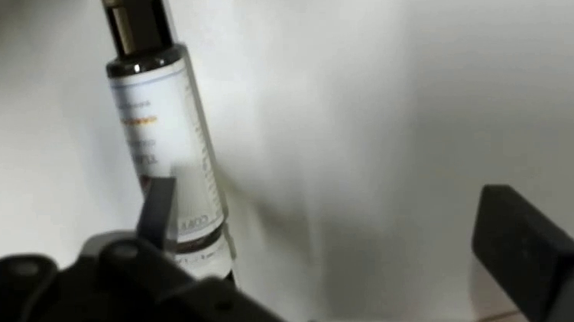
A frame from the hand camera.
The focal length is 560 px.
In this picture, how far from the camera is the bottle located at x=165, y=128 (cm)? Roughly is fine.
roughly 16 centimeters

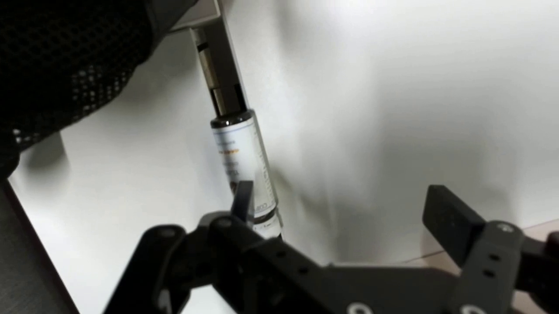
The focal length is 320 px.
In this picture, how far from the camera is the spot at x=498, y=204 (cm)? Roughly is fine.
roughly 19 centimeters

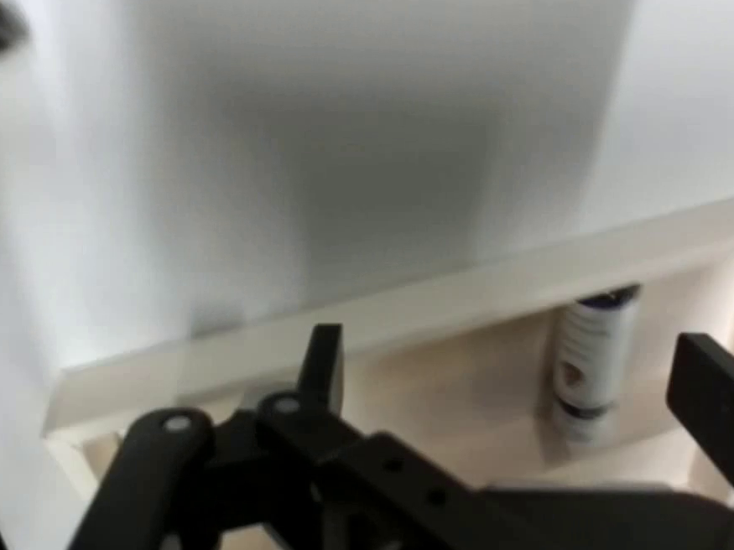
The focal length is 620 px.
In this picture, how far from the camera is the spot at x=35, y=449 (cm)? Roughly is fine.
roughly 20 centimeters

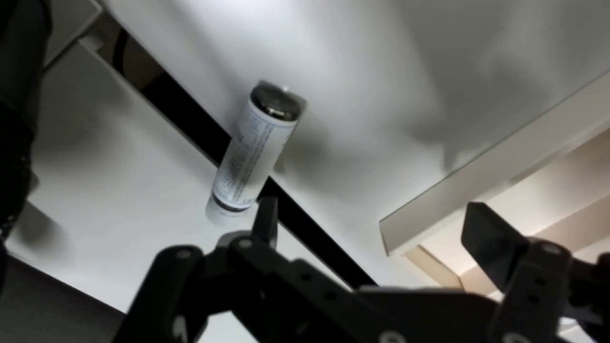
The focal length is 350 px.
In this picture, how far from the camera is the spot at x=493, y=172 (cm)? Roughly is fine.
roughly 18 centimeters

